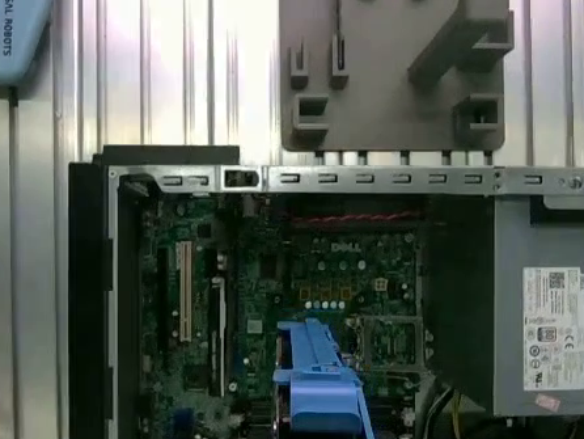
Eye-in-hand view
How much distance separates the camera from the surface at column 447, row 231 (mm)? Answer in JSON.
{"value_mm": 413}
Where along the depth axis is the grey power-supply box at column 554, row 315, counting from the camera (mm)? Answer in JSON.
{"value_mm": 327}
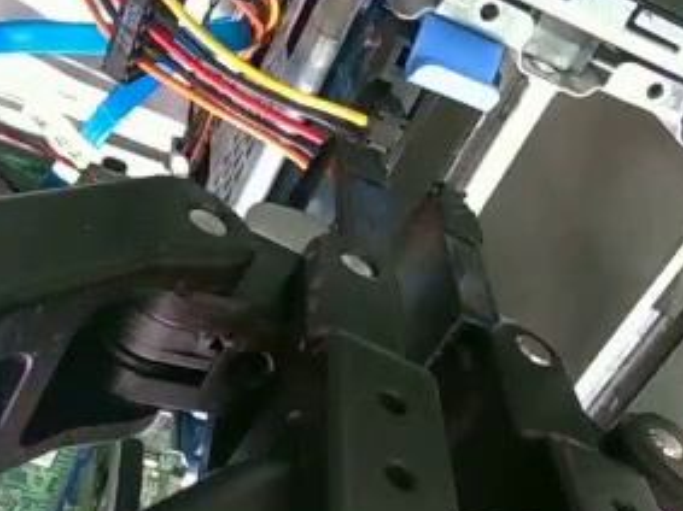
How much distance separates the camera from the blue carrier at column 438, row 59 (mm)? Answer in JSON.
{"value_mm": 170}
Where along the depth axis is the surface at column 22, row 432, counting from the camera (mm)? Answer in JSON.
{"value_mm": 95}
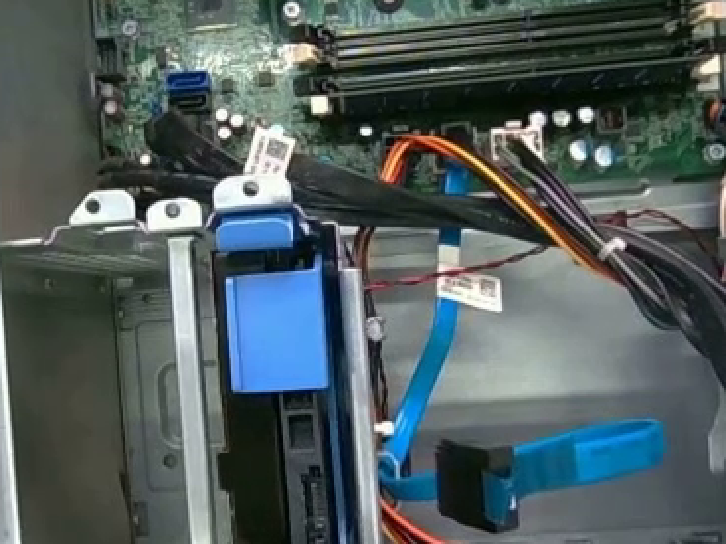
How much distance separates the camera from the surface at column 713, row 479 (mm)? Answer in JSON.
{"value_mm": 330}
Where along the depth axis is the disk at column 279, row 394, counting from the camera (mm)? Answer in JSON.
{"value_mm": 177}
